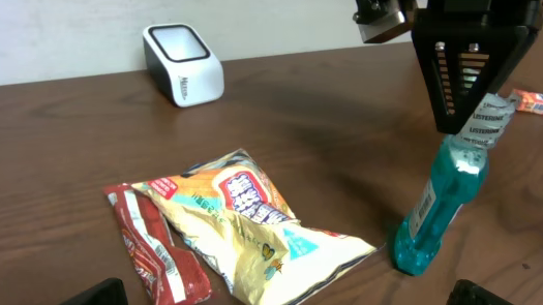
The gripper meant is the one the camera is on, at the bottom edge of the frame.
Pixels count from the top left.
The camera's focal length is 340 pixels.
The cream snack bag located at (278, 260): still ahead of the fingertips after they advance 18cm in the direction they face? Nope
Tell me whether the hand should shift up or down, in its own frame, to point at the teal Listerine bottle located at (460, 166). down
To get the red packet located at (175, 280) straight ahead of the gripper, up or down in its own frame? down
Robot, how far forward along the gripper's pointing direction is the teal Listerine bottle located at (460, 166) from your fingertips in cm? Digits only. 16.0
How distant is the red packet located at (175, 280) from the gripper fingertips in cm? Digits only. 18.5
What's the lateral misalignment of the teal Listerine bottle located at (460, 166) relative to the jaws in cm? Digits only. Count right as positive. +13.3
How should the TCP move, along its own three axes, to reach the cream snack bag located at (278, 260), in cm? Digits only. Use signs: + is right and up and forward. -0.4, -8.7, +12.2
